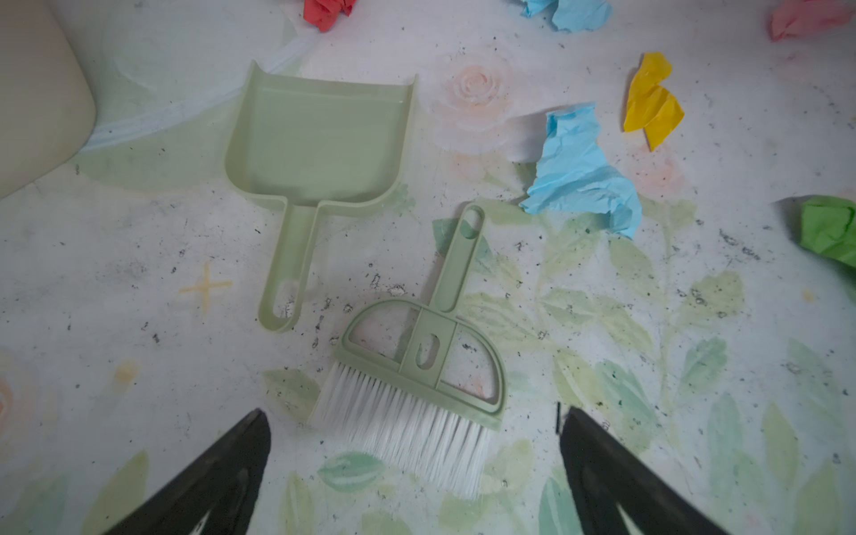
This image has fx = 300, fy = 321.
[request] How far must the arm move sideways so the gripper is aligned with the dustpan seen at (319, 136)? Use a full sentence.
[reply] In the left-right direction, the dustpan seen at (319, 136) is displaced from the claw by 0.071 m to the left.
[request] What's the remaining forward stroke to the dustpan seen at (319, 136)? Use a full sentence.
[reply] Along the gripper's pointing direction, the dustpan seen at (319, 136) lies ahead of the fingertips by 0.184 m.
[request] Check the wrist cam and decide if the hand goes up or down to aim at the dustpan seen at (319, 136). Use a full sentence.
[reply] To point right at the dustpan seen at (319, 136), the image-frame shift for the gripper is up.
